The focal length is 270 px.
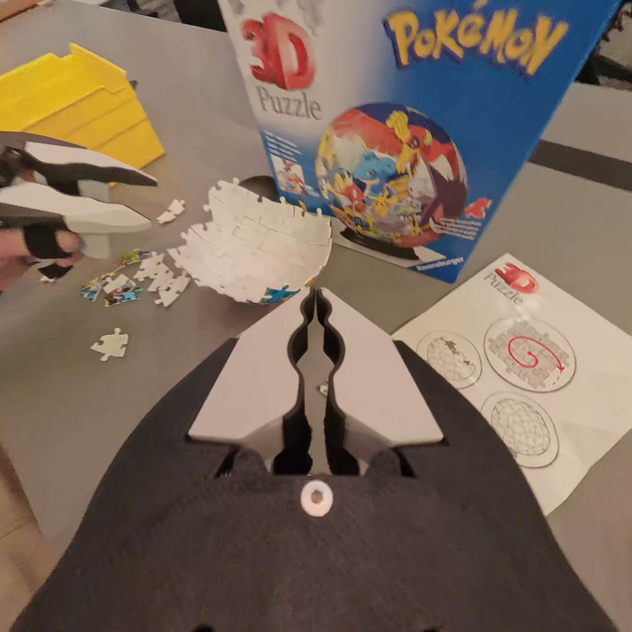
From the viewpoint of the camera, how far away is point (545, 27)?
0.10 metres

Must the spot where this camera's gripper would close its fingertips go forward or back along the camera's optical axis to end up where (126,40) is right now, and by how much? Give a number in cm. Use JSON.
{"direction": "forward", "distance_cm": 55.9}

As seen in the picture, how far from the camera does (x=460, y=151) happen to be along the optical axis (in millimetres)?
156

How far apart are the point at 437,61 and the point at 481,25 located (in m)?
0.02

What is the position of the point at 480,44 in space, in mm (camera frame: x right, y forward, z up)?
(73, 117, 120)

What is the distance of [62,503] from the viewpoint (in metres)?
0.21

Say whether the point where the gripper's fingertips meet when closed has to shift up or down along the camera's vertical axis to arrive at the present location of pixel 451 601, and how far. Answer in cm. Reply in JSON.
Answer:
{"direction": "down", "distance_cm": 5.6}

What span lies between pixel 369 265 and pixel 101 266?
326mm

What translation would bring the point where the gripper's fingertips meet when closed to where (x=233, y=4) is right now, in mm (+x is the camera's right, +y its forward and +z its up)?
(-48, 0, 164)

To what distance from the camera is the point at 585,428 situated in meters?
0.19

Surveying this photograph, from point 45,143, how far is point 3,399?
24.6 centimetres

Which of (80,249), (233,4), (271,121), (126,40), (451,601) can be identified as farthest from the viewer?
(126,40)

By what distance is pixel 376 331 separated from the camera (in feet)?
0.33

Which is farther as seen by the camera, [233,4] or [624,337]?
[624,337]

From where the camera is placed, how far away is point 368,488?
5.1 centimetres

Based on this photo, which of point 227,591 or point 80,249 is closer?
point 227,591

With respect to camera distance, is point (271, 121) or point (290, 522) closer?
point (290, 522)

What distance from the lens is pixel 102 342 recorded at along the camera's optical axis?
27.8 cm

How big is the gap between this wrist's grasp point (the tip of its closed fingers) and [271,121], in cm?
15.0

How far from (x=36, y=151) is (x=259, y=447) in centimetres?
31.3

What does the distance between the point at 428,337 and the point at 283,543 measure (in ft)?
0.70

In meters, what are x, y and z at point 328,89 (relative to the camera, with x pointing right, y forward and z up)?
(0.007, 0.166, 0.141)

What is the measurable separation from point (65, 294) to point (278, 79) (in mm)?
336

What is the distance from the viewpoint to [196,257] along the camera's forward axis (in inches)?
9.85

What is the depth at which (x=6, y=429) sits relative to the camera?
0.812 feet

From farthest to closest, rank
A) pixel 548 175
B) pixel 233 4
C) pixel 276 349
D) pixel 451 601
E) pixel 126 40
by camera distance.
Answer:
1. pixel 126 40
2. pixel 548 175
3. pixel 233 4
4. pixel 276 349
5. pixel 451 601

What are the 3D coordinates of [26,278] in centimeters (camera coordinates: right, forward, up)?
(-36.8, 33.7, 4.7)
